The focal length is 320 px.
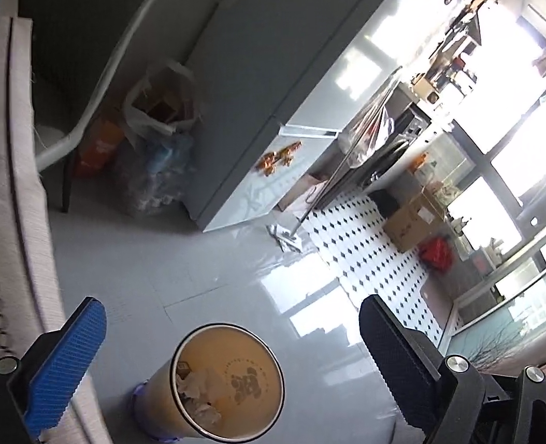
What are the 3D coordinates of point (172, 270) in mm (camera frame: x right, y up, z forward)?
(-355, -175, 1092)

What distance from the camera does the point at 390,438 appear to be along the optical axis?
1205 millimetres

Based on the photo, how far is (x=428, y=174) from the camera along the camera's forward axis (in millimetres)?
2730

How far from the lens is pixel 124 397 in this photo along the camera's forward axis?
724 mm

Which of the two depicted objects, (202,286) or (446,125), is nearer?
(202,286)

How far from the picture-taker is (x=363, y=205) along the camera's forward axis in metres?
2.53

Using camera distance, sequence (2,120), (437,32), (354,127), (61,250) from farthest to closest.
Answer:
(354,127) > (437,32) > (61,250) > (2,120)

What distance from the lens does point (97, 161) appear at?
1.04 metres

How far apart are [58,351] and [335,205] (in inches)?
86.19

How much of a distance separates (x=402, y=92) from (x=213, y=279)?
4.222ft

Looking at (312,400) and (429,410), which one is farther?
(312,400)

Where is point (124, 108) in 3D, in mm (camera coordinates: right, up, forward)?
(-480, 373, 914)

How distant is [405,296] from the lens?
208.3cm

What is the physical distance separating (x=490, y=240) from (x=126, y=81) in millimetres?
3051

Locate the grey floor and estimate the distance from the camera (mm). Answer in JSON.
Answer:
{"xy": [211, 271], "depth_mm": 1201}

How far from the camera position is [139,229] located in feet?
3.62

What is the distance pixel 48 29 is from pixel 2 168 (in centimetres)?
69.9

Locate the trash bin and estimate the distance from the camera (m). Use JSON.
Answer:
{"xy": [231, 388], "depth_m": 0.693}

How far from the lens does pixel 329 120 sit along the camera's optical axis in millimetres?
1119
